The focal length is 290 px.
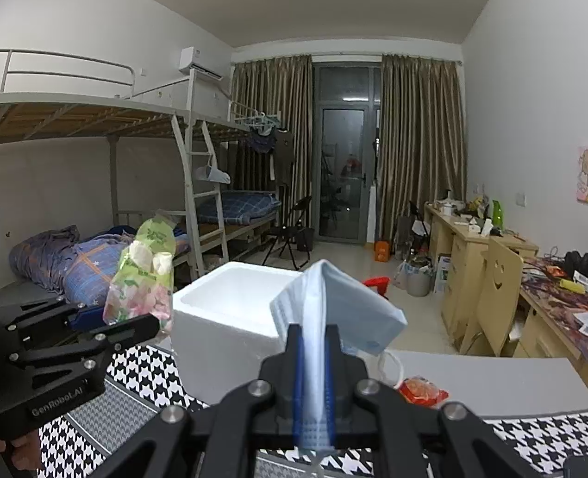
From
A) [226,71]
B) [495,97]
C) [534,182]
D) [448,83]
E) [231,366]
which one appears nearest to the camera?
[231,366]

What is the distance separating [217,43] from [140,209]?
2723 millimetres

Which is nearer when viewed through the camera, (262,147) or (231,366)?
(231,366)

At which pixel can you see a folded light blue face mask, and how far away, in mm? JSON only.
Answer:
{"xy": [339, 305], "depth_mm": 148}

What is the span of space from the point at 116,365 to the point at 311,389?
1.635 ft

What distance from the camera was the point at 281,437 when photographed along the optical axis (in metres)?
0.061

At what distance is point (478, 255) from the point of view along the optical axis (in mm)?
1495

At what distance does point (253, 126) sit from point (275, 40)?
6.419ft

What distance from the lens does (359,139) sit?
3.731 metres

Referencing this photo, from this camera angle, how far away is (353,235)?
158.80 inches

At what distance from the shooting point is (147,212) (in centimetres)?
225.5

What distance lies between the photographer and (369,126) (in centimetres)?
363.6

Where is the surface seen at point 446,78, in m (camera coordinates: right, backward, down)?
(1.994, -2.977, -2.218)

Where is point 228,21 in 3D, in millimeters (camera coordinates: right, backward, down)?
(-913, -2904, -2921)

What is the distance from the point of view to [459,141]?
3.118 meters

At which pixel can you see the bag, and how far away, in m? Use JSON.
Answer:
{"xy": [142, 282], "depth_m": 0.185}

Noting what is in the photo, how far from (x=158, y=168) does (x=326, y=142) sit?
90.07 inches

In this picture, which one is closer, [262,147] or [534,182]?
[534,182]

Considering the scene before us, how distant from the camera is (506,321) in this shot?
82.3cm

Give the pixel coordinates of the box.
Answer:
(223, 315)
